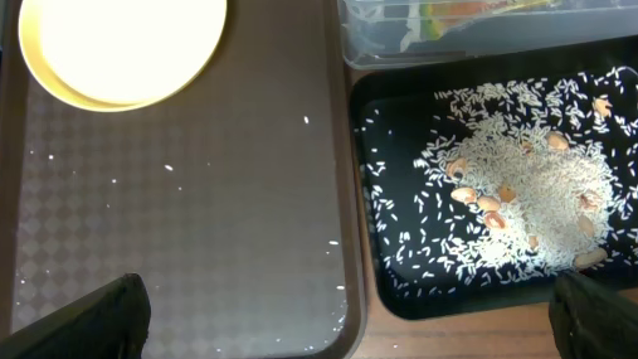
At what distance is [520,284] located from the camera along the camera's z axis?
0.317 meters

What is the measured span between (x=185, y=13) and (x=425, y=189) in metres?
0.269

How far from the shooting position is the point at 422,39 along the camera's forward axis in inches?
12.79

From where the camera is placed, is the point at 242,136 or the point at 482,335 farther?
the point at 242,136

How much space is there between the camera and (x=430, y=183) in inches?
13.18

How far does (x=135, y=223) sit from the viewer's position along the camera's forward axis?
34.9cm

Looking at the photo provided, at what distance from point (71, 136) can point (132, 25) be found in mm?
114

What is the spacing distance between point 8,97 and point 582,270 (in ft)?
1.649

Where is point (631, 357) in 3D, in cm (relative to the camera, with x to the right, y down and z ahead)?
(5.1, 2.9, 6.5)

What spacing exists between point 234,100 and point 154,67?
81 millimetres

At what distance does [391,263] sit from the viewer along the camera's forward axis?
0.328 m

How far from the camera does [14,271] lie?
0.349m

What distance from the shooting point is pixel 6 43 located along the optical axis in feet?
1.218

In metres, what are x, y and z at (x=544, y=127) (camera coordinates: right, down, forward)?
(0.191, -0.044, 0.334)

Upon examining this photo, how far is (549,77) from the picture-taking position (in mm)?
340

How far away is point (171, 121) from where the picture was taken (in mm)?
361

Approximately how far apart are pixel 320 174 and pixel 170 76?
0.529 feet

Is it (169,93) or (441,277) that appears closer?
(441,277)

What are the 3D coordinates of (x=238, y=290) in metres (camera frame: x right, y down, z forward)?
(-0.064, 0.088, 0.335)

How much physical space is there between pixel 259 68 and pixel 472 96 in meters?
0.188
